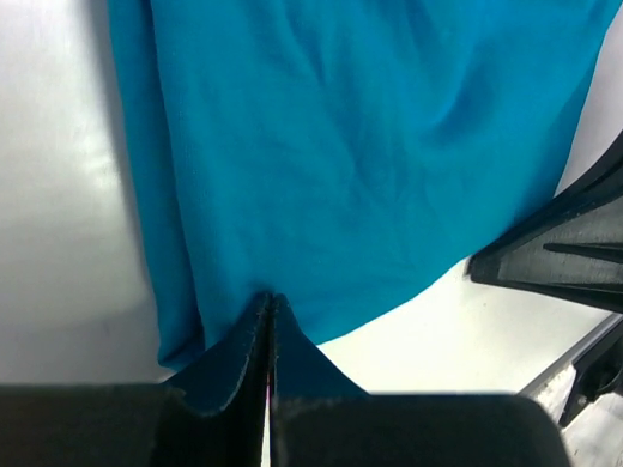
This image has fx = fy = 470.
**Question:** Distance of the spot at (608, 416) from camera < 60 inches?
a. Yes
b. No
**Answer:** a

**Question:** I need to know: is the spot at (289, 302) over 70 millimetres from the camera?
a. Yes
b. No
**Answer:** a

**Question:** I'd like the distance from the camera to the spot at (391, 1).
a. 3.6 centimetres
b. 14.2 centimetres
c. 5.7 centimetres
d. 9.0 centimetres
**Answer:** b

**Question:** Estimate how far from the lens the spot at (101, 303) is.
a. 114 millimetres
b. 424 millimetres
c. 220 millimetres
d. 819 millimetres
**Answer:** a

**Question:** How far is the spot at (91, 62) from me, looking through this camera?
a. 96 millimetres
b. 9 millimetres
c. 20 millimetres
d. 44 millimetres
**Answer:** a

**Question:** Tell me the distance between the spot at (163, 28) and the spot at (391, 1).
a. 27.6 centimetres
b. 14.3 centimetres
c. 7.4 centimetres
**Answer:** c

